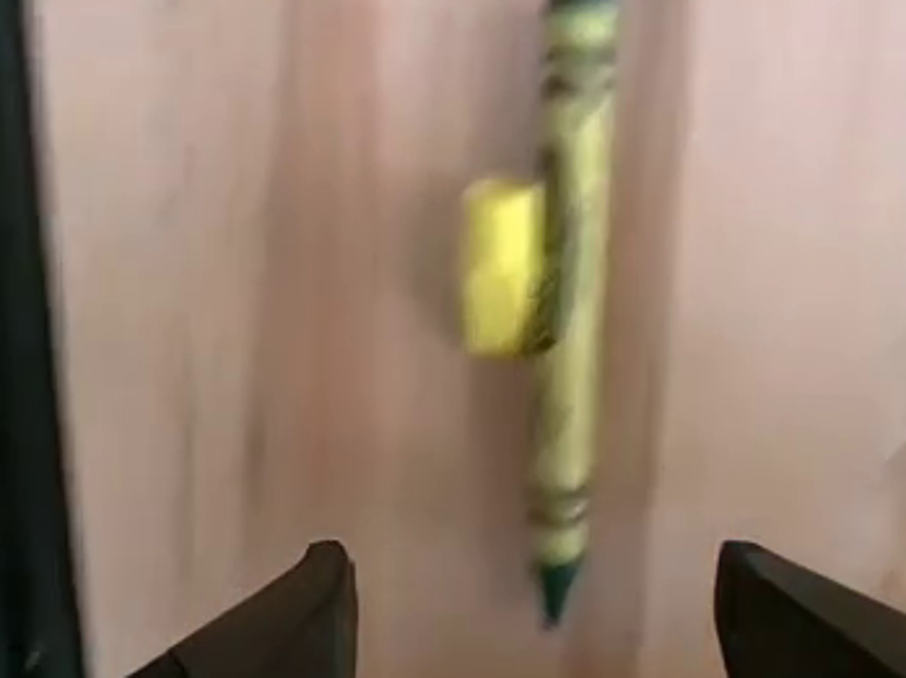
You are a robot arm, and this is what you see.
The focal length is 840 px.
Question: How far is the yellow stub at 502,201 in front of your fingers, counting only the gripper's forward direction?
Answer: 2.1 cm

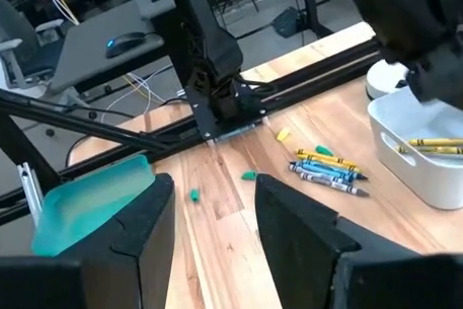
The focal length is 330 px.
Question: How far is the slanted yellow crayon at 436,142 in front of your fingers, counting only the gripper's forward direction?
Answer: 29.8 cm

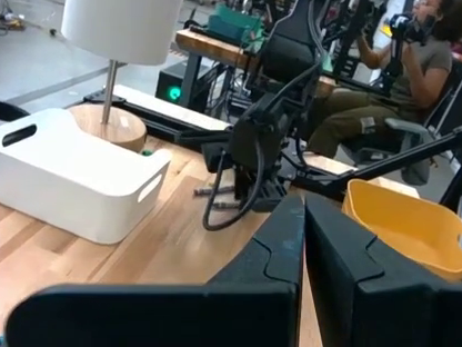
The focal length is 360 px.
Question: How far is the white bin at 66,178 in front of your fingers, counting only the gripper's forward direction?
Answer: 26.4 cm

